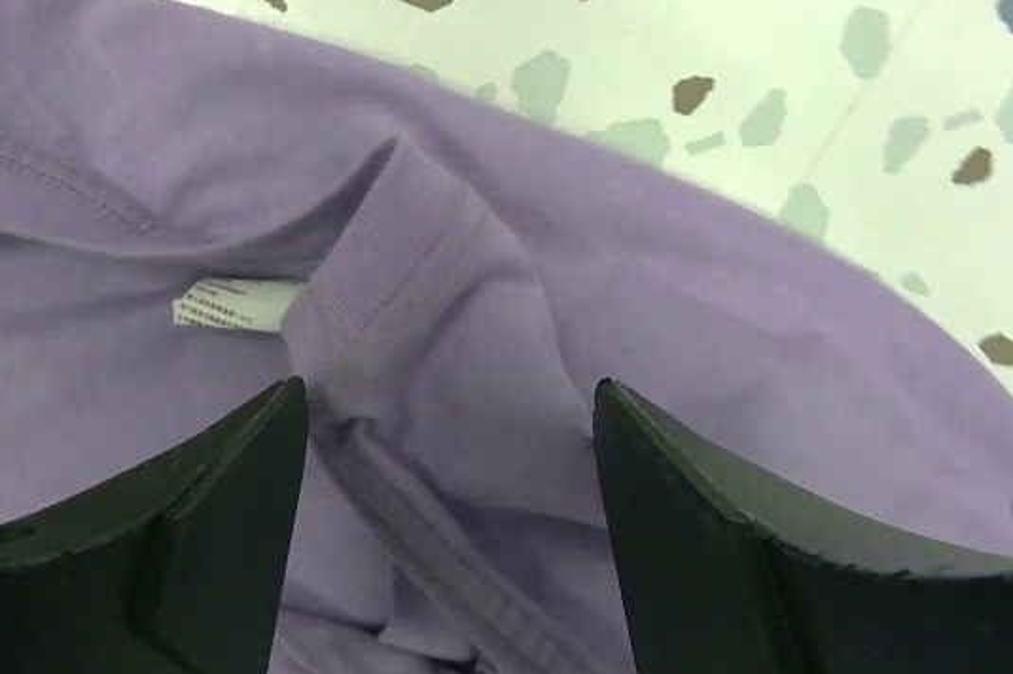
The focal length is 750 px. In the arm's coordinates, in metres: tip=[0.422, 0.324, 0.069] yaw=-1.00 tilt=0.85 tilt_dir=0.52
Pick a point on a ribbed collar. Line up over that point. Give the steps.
Ribbed collar: pixel (404, 248)
Spot straight below the gripper: (444, 388)
Error right in the image: about -0.009 m
Error up in the image: about 0.031 m
Image right, in the arm's axes = (cos(yaw), sin(yaw)) = (cos(-1.00), sin(-1.00)) = (0.540, -0.841)
Image up, in the arm's axes = (-sin(yaw), cos(yaw)) = (0.841, 0.540)
Move = error right * image right + error up * image up = -0.009 * (0.540, -0.841) + 0.031 * (0.841, 0.540) = (0.021, 0.024) m
Goal = tip + move = (0.422, 0.324) + (0.021, 0.024) = (0.443, 0.348) m
Distance to move = sqrt(0.021^2 + 0.024^2) = 0.032 m
Lined up before the move (within 0.02 m)? 0.032 >= 0.02, so no
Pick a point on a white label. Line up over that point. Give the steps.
White label: pixel (233, 303)
Spot straight below the gripper: (444, 388)
Error right in the image: about -0.049 m
Error up in the image: about 0.018 m
Image right, in the arm's axes = (cos(yaw), sin(yaw)) = (cos(-1.00), sin(-1.00)) = (0.540, -0.841)
Image up, in the arm's axes = (-sin(yaw), cos(yaw)) = (0.841, 0.540)
Move = error right * image right + error up * image up = -0.049 * (0.540, -0.841) + 0.018 * (0.841, 0.540) = (-0.011, 0.051) m
Goal = tip + move = (0.422, 0.324) + (-0.011, 0.051) = (0.411, 0.375) m
Distance to move = sqrt((-0.011)^2 + 0.051^2) = 0.052 m
Lined up before the move (within 0.02 m)? 0.052 >= 0.02, so no
